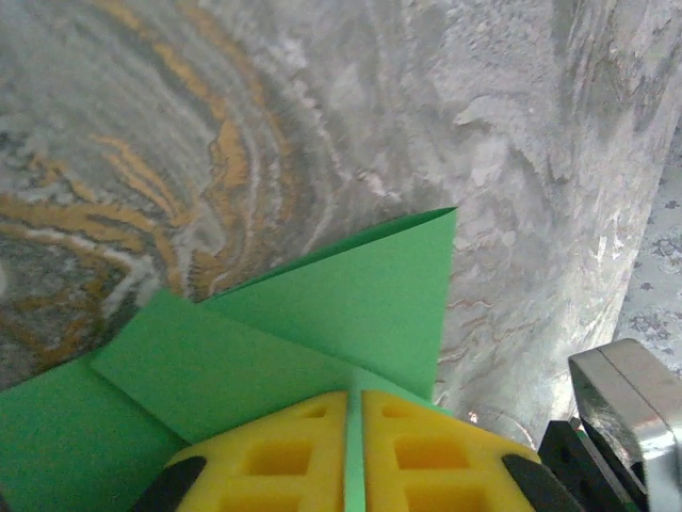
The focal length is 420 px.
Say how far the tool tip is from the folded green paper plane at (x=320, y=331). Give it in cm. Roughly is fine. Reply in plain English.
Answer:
Looks like 2 centimeters.
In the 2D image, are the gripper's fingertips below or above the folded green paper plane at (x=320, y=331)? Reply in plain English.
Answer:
The gripper's fingertips appear below the folded green paper plane at (x=320, y=331) in the 2D image.
